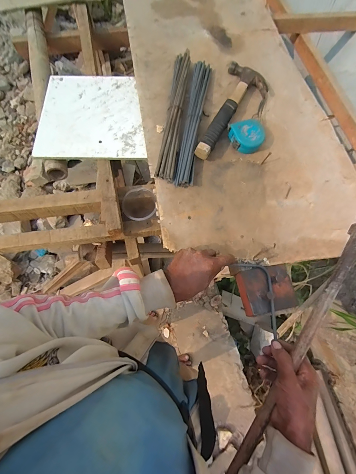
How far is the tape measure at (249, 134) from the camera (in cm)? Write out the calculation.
Opposite edges: (227, 136), (265, 136)
Actual size across the line of sight: about 9.5 cm
Size in pixels = 265 - 227 = 38 px
Focal length: about 220 px
Distance = focal length * actual size / size in pixels = 220 * 9.5 / 38 = 55.0 cm
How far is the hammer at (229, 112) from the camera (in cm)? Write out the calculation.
Opposite edges: (243, 66), (206, 159)
Actual size across the line of sight: about 26.1 cm
Size in pixels = sqrt((243 - 206)^2 + (159 - 66)^2) = 100 px
Distance = focal length * actual size / size in pixels = 220 * 26.1 / 100 = 57.4 cm
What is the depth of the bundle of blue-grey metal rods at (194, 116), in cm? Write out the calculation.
Opposite edges: (203, 62), (182, 186)
Actual size across the line of sight: about 32.9 cm
Size in pixels = sqrt((203 - 182)^2 + (186 - 62)^2) = 126 px
Distance = focal length * actual size / size in pixels = 220 * 32.9 / 126 = 57.4 cm
